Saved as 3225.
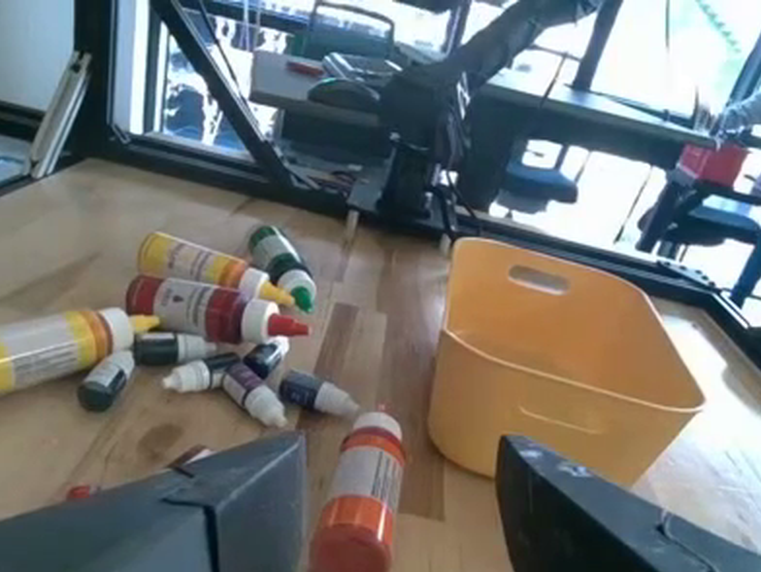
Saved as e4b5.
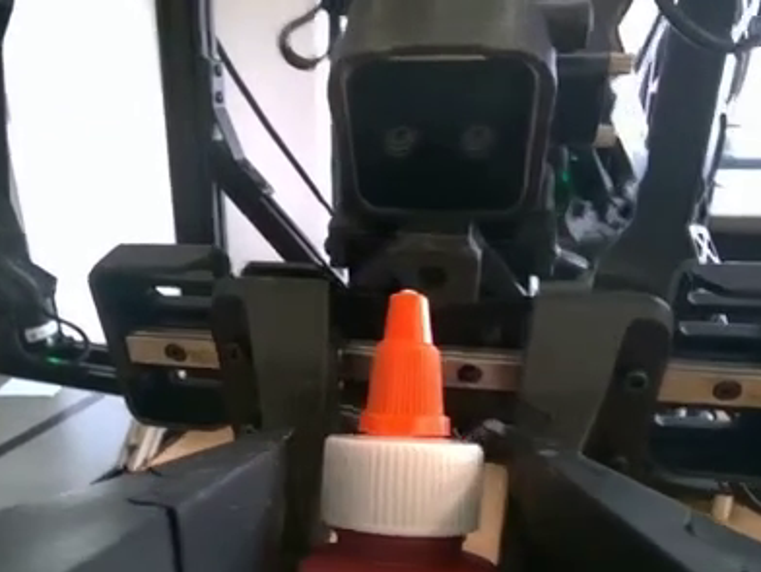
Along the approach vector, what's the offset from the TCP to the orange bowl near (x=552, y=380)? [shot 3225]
18.3 cm
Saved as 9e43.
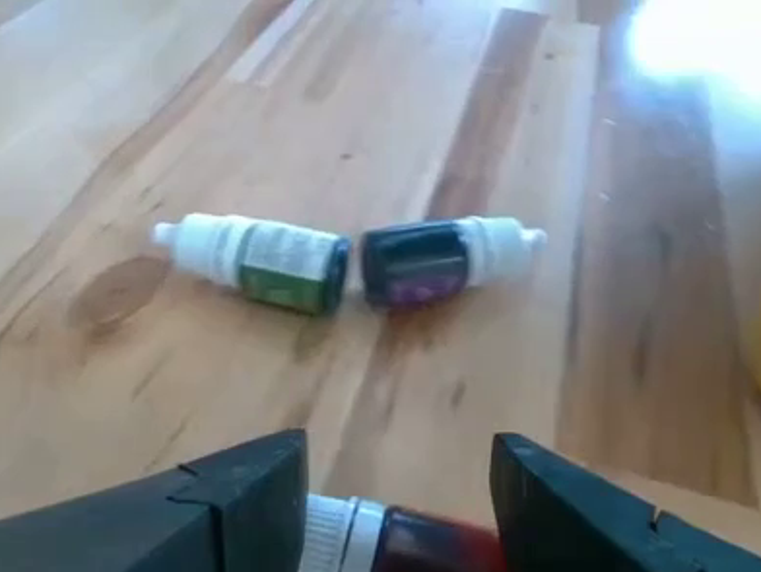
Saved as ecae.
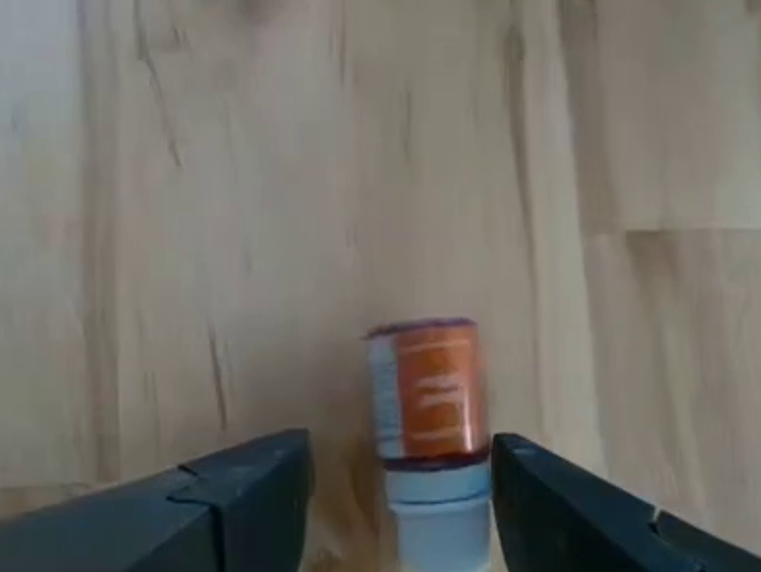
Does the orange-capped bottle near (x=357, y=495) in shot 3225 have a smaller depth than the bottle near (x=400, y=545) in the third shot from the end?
no
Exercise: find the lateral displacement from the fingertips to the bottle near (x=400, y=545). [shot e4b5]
0.3 cm left
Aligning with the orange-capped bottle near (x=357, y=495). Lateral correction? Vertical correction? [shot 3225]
0.6 cm left and 9.8 cm down
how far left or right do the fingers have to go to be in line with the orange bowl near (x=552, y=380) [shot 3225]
8.7 cm right
